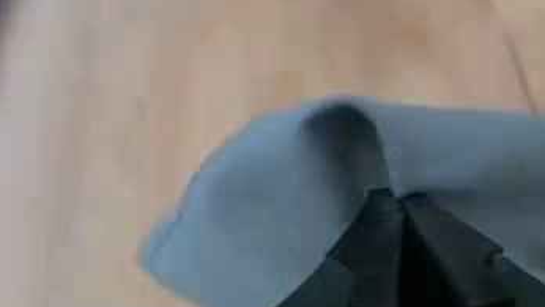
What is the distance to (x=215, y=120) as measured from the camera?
0.390 m

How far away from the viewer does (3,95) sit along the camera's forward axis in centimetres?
53.5

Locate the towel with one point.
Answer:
(478, 200)

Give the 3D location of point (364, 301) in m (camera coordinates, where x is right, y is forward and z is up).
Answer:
(0.011, 0.061, -0.018)

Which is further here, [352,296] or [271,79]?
[271,79]

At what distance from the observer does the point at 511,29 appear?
302mm

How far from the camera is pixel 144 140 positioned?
1.363 feet

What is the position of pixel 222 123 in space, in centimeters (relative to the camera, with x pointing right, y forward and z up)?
(-3.4, 38.5, 2.2)

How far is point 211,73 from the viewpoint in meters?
0.414

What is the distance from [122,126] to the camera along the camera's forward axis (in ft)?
1.427

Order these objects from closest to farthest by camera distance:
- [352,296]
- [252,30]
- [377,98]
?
[352,296]
[377,98]
[252,30]

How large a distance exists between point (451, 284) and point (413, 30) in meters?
0.298

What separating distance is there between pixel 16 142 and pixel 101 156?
109 mm

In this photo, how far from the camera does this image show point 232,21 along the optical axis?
1.413 feet

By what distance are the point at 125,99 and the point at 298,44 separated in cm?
15.9

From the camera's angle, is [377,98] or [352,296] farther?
[377,98]

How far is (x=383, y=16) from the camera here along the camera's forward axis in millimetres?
356

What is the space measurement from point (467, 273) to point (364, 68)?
0.954 feet
